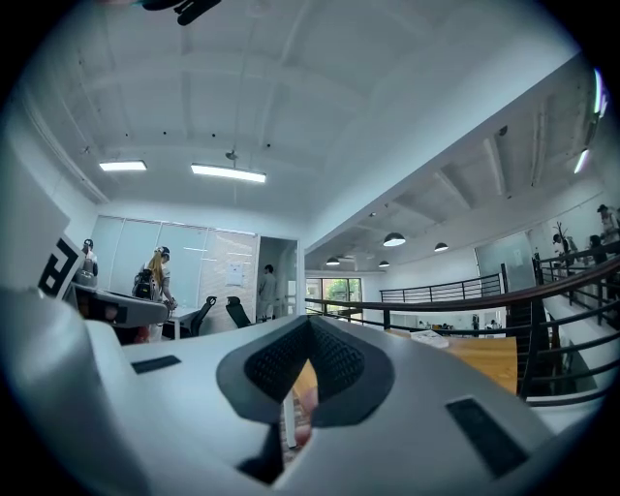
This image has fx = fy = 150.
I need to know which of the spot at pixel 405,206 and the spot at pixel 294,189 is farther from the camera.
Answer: the spot at pixel 405,206
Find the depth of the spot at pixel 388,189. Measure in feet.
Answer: about 4.6 ft
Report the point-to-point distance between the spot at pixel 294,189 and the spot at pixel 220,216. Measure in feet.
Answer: about 6.1 ft
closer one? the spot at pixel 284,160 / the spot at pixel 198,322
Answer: the spot at pixel 198,322
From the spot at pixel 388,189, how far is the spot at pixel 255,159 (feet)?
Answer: about 8.3 ft
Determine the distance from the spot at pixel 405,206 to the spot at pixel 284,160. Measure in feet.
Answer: about 13.0 ft
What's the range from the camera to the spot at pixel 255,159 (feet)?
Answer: about 8.5 ft
